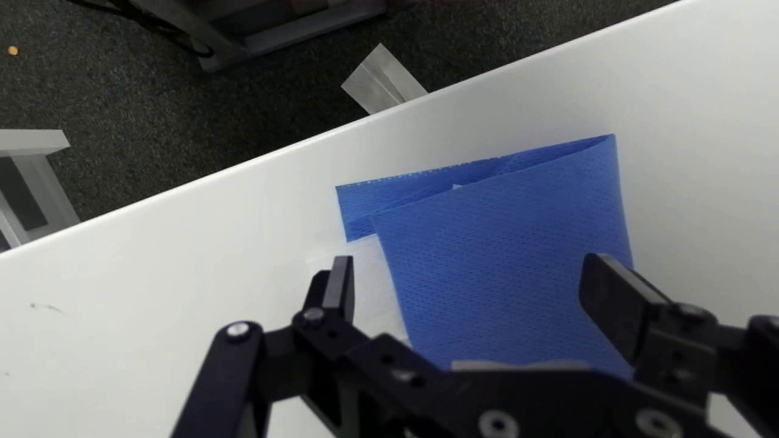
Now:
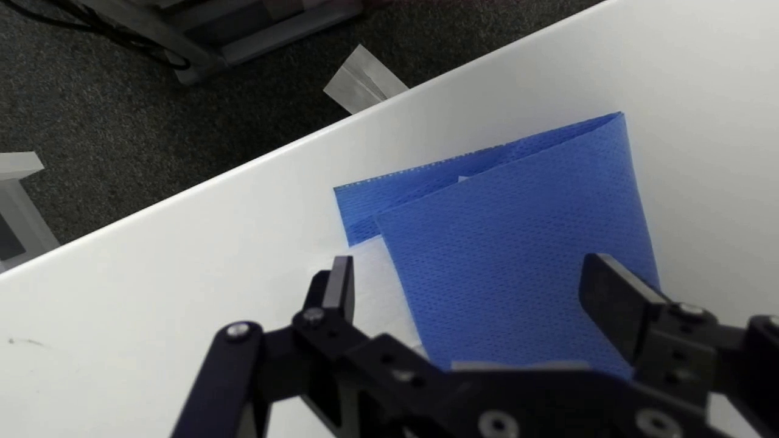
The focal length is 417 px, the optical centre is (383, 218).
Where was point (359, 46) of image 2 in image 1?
[379, 45]
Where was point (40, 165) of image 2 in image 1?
[66, 143]
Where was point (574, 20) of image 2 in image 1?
[574, 44]
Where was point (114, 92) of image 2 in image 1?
[138, 75]
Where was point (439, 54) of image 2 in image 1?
[458, 58]
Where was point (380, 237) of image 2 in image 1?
[375, 236]
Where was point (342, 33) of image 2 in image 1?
[364, 31]
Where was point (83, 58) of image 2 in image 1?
[112, 40]
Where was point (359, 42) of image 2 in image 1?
[380, 41]
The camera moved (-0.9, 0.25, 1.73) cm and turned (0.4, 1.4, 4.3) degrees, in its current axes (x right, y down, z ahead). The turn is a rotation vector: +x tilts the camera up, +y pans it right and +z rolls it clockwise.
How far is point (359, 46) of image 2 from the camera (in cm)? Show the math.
Same point in image 1: (379, 45)
Lens distortion: small
Corrected for the turn = (379, 45) rotated by (-0.4, -1.4, -4.3) degrees = (356, 49)
Parallax in x = 356 - 359 = -3 px, too small to triangulate
Estimated depth ~ 110.5 cm
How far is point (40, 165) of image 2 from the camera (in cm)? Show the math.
Same point in image 1: (66, 143)
Lens distortion: small
Corrected for the turn = (66, 143) rotated by (-0.4, -1.4, -4.3) degrees = (45, 169)
Parallax in x = 45 - 40 = 5 px, too small to triangulate
Estimated depth ~ 45.0 cm
